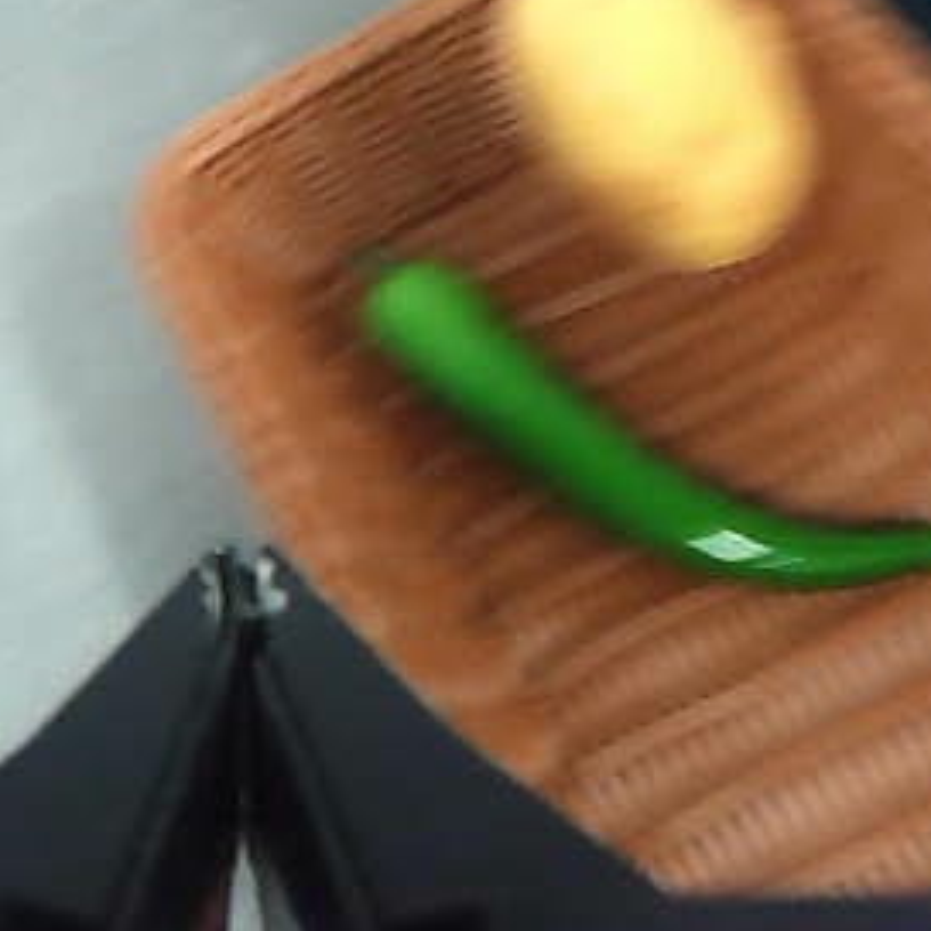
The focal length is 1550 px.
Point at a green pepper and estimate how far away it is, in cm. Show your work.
Location: (426, 316)
Edges: (365, 311), (874, 578)
Size in the image = sqrt((874 - 365)^2 + (578 - 311)^2) = 575 px
True size ≈ 14.4 cm
Depth = focal length * true size / size in the image = 1550 * 14.4 / 575 = 38.8 cm
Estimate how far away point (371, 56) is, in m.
0.439
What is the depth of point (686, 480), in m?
0.390
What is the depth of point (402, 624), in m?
0.369
